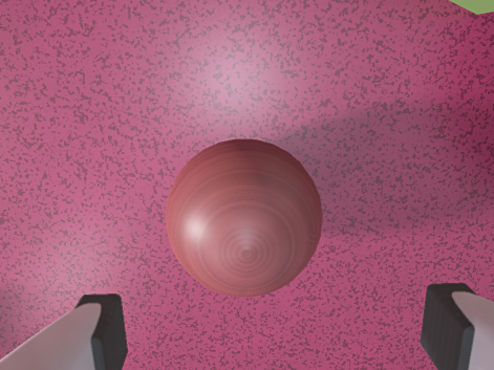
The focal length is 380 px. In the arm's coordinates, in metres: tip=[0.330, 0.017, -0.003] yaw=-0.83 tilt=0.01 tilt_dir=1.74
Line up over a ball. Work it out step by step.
Ball: pixel (243, 217)
Going straight down, the gripper lands at: (263, 259)
Offset right in the picture ≈ -0.006 m
Offset up in the picture ≈ 0.015 m
Picture right, in the arm's axes = (cos(yaw), sin(yaw)) = (cos(-0.83), sin(-0.83)) = (0.675, -0.738)
Picture up, in the arm's axes = (-sin(yaw), cos(yaw)) = (0.738, 0.675)
Move = offset right × picture right + offset up × picture up = -0.006 × (0.675, -0.738) + 0.015 × (0.738, 0.675) = (0.007, 0.015) m
Target = tip + move = (0.330, 0.017) + (0.007, 0.015) = (0.337, 0.032) m
Length of the move = √(0.007² + 0.015²) = 0.017 m
Lined up before the move (within 0.02 m)? 0.017 < 0.02, so yes
